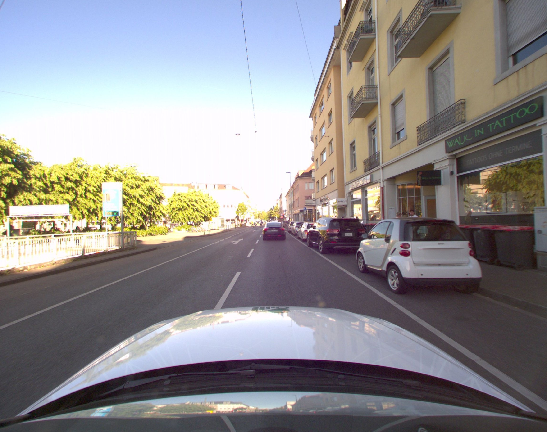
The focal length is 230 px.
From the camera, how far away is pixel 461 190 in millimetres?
8862

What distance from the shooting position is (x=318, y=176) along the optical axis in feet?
104

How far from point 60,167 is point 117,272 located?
1743 centimetres

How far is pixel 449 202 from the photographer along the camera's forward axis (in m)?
8.98

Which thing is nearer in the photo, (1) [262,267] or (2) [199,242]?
(1) [262,267]

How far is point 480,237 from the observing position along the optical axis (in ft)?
22.2

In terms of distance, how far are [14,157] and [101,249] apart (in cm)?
1080

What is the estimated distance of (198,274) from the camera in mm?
6725

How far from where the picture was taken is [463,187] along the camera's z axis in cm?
887

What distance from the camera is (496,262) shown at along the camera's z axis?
6370mm

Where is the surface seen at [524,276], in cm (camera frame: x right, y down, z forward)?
(556, 134, 524)

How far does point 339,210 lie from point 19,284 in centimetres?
2188

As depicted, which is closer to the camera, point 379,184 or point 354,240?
point 354,240

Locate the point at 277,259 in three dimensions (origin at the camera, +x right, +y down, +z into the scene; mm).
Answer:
(155, 1703, 8992)

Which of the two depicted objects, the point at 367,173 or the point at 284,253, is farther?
the point at 367,173

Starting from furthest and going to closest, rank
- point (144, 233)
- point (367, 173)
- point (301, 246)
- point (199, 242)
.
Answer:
1. point (144, 233)
2. point (199, 242)
3. point (367, 173)
4. point (301, 246)

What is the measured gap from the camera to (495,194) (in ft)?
28.0

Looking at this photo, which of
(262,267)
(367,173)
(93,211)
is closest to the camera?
(262,267)

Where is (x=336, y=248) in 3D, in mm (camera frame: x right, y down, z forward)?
(2659, 1351, 9800)

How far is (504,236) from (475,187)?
5619 millimetres

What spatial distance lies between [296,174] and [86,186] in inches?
1875

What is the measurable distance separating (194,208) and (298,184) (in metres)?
27.6

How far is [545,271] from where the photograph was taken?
5577 millimetres
